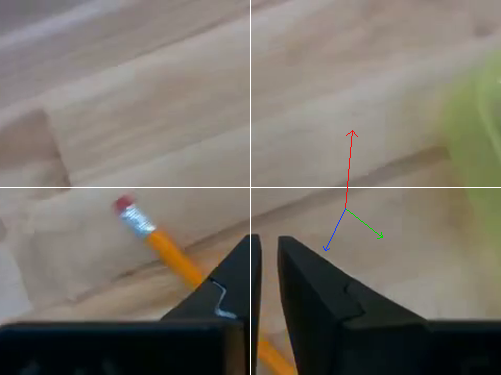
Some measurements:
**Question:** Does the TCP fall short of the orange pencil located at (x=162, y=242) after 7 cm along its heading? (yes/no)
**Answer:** no

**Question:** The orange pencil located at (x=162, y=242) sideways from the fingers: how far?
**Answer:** left by 4.2 cm

